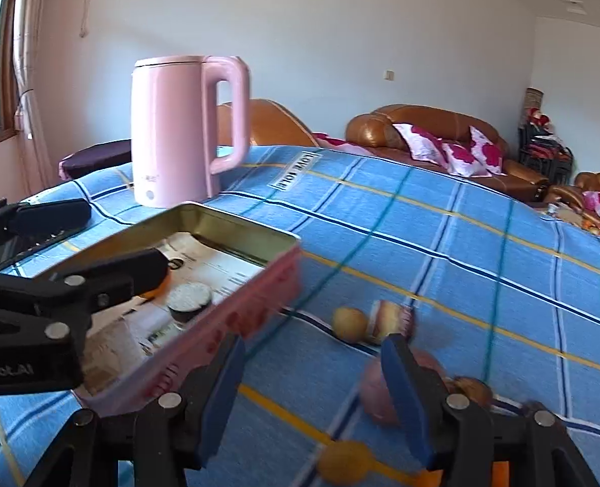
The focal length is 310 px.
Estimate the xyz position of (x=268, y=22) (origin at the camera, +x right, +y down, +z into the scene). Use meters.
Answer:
(-0.250, -1.678, 1.914)

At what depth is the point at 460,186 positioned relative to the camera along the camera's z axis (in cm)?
39.2

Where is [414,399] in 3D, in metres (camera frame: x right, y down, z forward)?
(0.032, 0.044, 0.075)

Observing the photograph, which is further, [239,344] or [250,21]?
[250,21]

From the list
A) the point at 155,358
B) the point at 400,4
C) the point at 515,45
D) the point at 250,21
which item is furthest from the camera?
the point at 515,45

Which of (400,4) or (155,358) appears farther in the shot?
(400,4)

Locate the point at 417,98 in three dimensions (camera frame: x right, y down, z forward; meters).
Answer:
(1.129, -1.436, 2.655)

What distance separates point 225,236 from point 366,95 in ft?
8.601

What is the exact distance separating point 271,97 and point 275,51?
0.381 meters

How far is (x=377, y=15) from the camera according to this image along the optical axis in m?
2.132

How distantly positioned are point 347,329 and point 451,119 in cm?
308.3

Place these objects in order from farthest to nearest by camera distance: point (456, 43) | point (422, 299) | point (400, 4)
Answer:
point (456, 43), point (400, 4), point (422, 299)

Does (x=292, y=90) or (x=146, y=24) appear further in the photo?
(x=292, y=90)

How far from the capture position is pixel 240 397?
0.559ft

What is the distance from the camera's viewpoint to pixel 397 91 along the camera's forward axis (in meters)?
2.560

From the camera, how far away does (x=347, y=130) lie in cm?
251.6

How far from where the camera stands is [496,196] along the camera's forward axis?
366 millimetres

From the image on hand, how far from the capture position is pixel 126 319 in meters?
0.218

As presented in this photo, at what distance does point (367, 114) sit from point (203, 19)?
1584 mm

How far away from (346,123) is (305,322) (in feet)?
8.528

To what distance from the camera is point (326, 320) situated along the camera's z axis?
235mm

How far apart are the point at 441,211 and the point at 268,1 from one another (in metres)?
2.352

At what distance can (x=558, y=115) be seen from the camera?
2.791 metres
